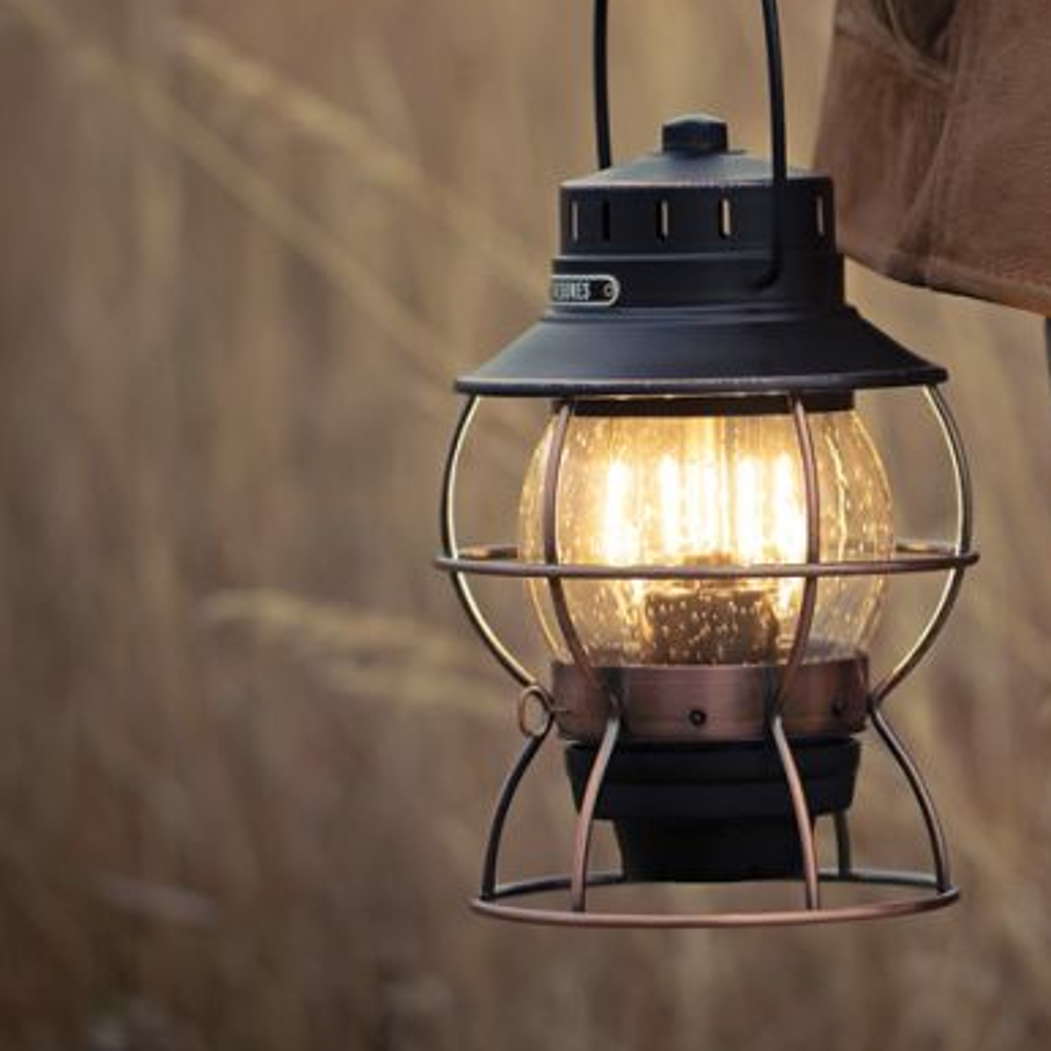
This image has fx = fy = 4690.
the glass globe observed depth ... 1.48 meters.
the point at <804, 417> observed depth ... 1.45 meters.
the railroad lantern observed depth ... 1.48 meters.
